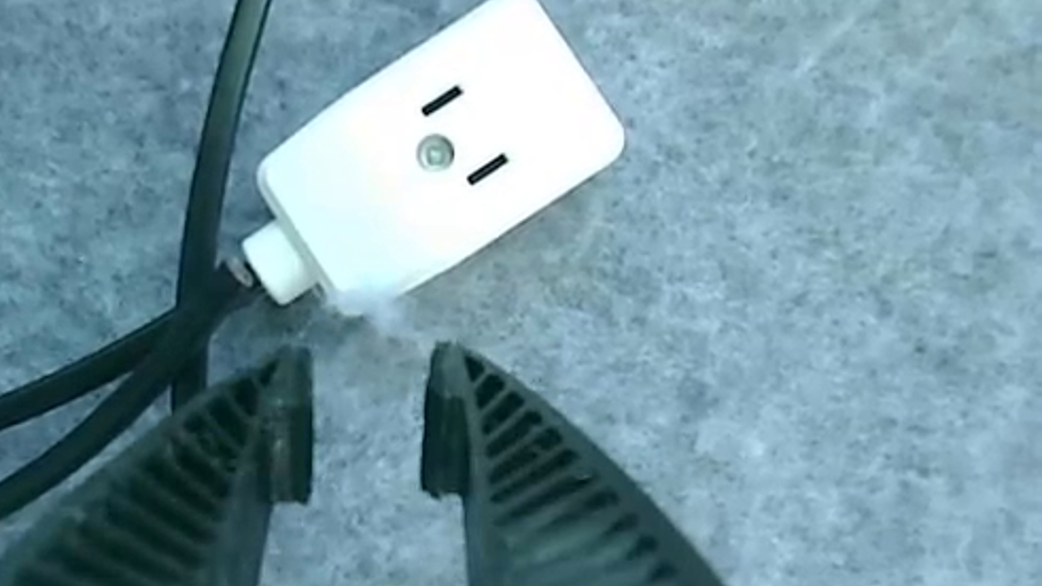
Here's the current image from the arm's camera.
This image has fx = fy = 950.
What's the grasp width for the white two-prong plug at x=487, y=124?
2.8 centimetres
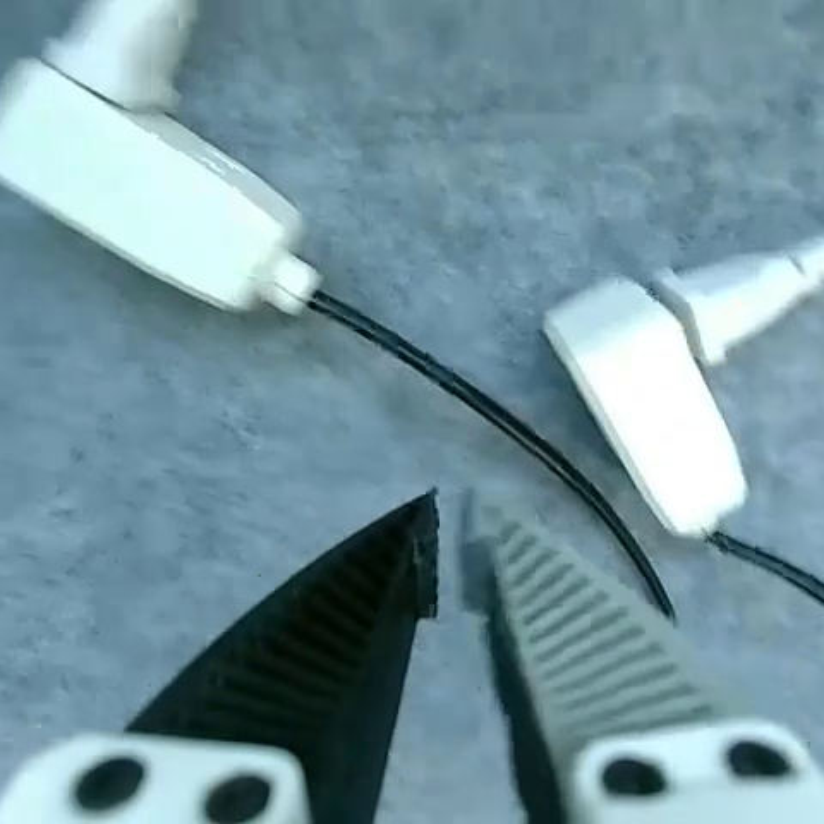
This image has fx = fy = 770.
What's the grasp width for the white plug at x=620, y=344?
2.1 centimetres
